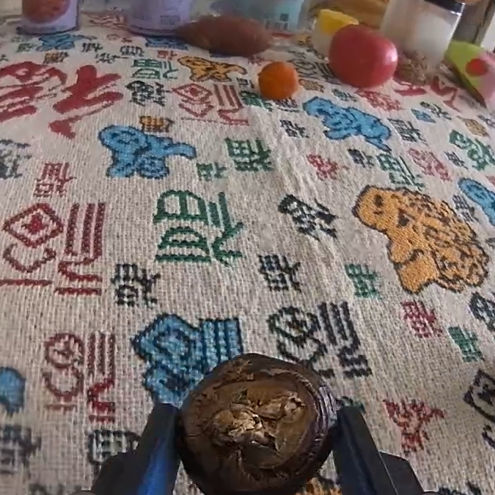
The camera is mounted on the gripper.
Which sits closer to the frame's right border: the small orange at (278, 78) or the red apple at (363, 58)?
1: the small orange 2: the red apple
=> 2
To drag the red apple toward the centre of the photo, which way should it be pulled, right or left?
1: left 2: right
=> 1
